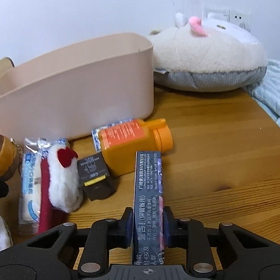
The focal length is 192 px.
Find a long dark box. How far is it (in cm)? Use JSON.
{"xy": [149, 190], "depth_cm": 13.6}
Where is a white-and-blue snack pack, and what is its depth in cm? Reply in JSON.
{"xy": [28, 190], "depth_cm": 19.6}
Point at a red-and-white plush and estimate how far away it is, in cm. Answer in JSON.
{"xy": [59, 183], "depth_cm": 17.3}
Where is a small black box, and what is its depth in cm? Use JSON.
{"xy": [96, 179], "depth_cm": 18.8}
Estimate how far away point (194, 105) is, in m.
0.319
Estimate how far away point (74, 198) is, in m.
0.183
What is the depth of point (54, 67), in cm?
33.5
